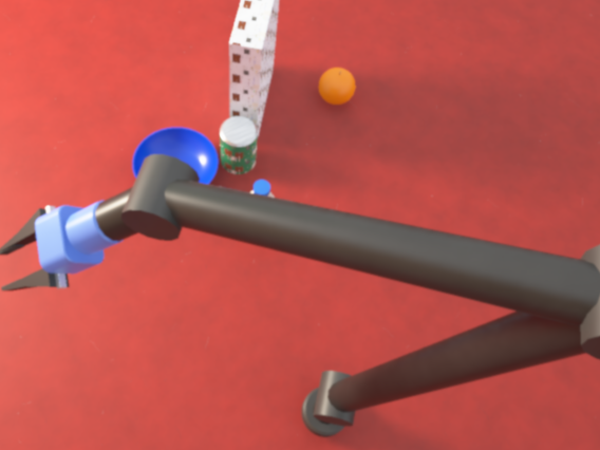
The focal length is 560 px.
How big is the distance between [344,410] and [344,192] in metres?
0.510

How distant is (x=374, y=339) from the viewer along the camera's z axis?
1.058 metres

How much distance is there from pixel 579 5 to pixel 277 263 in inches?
43.95

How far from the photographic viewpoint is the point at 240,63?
1011mm

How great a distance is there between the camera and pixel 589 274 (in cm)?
38.9

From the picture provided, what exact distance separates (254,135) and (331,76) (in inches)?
10.20

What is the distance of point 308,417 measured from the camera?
94.8cm

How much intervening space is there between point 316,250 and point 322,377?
1.466ft

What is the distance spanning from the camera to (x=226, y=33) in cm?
136.7

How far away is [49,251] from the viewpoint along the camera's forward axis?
59.4 centimetres

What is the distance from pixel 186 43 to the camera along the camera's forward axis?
4.392 feet

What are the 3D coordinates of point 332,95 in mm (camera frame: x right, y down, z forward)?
(70, -286, 1249)

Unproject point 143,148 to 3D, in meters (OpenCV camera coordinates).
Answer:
(-0.325, -0.159, 1.154)

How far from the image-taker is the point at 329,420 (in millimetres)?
857

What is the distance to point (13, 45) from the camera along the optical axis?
4.209ft

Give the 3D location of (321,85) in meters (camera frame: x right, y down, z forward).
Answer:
(0.047, -0.311, 1.256)

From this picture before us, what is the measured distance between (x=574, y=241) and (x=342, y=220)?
91.0cm
